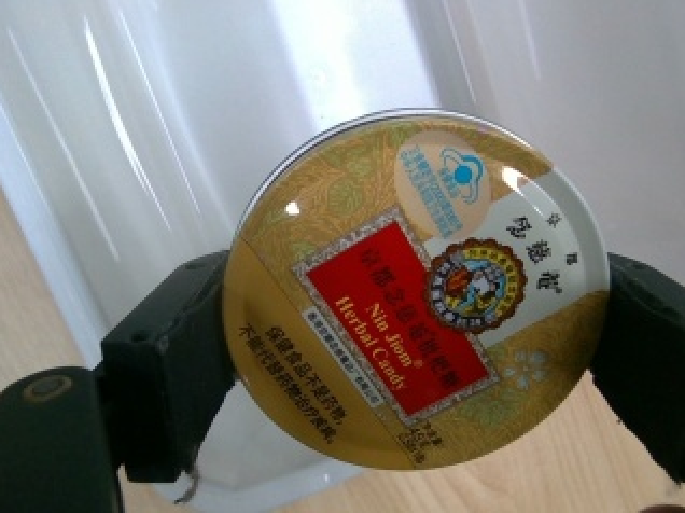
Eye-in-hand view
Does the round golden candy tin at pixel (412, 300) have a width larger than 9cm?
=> No
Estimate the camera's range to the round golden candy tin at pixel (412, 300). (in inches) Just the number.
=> 3.2
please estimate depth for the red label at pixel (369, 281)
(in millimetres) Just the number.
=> 79
